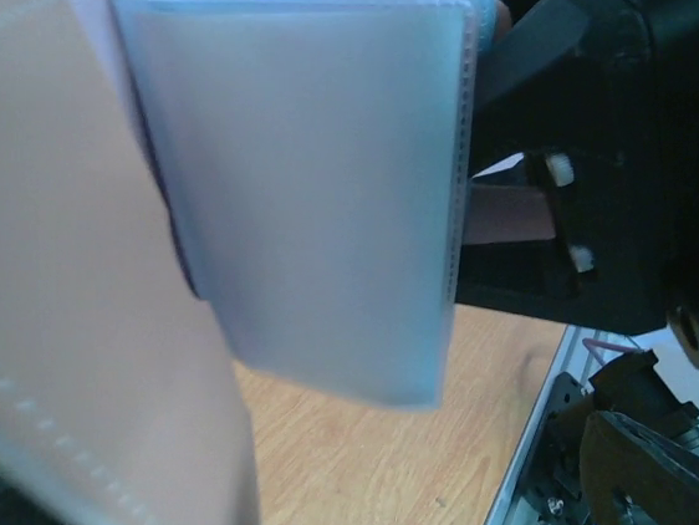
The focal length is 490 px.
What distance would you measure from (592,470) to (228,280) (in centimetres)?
8.1

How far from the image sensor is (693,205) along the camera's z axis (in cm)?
7.8

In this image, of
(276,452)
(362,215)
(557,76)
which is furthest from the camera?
(276,452)

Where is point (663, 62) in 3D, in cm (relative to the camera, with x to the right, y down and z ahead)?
(4.1, -2.6, 6.3)

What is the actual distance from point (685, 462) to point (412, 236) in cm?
5.4

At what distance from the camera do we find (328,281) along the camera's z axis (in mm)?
98

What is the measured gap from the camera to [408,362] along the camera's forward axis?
4.12 inches

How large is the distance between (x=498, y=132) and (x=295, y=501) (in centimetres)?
31.6

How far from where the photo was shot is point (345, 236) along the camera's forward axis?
9.2cm

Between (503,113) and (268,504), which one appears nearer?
(503,113)

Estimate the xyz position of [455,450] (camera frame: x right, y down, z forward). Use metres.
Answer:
(0.094, 0.166, 0.427)

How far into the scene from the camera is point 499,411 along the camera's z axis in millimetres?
489

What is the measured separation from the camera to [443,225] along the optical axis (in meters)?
0.087

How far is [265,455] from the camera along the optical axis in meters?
0.338

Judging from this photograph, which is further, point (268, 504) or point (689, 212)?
point (268, 504)

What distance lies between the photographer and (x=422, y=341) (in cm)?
10.1

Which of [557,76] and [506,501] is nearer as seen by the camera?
[557,76]

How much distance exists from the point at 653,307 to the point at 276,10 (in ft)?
0.277

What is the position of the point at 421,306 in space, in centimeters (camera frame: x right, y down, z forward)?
(1.4, 0.9, 9.6)

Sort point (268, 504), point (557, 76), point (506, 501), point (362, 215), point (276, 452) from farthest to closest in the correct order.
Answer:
1. point (506, 501)
2. point (276, 452)
3. point (268, 504)
4. point (362, 215)
5. point (557, 76)

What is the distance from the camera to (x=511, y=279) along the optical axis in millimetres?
103

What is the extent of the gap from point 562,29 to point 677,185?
30 millimetres

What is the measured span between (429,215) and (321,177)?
0.067ft
